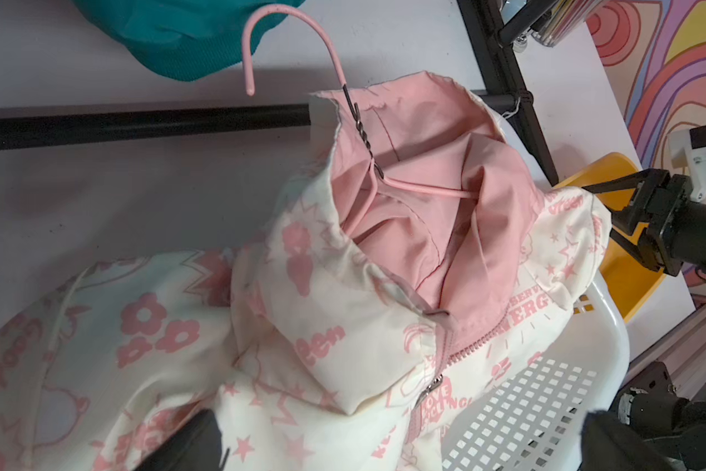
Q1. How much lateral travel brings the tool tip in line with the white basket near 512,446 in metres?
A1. 0.10 m right

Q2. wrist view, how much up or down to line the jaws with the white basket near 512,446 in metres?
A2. 0.22 m down

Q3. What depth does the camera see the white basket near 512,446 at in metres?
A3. Approx. 0.32 m

